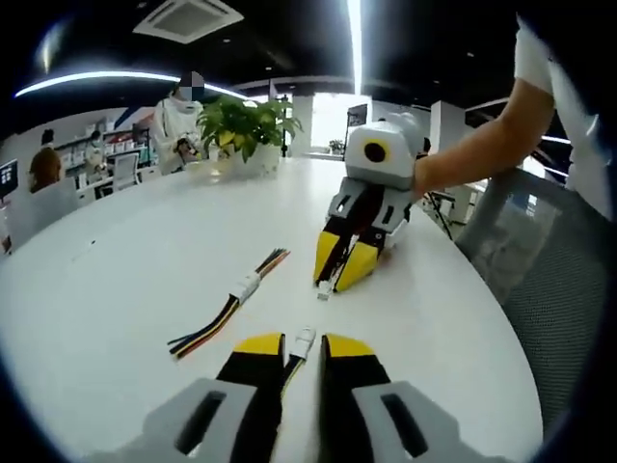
A string stretched from the potted plant near (x=241, y=125) to the white connector near (x=241, y=289) would measure 59.9 cm.
The potted plant near (x=241, y=125) has a depth from the camera of 56.3 cm.
Going straight from pixel (x=458, y=270) to pixel (x=365, y=325) covers 16.6 cm.
distance from pixel (x=376, y=320) to pixel (x=291, y=122) is roughly 73.1 cm
Between pixel (x=174, y=387) and the white connector near (x=241, y=289), the one that lies farther from the camera is the white connector near (x=241, y=289).
The straight-line distance between pixel (x=300, y=219) and pixel (x=174, y=387) is 28.2 cm.
